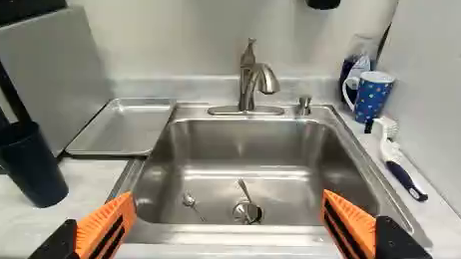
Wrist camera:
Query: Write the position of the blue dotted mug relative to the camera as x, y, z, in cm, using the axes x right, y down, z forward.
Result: [40.3, -16.0, 63.2]
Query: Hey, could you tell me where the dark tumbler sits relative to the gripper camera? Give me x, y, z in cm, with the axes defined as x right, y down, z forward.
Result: [-34.3, 0.4, 39.0]
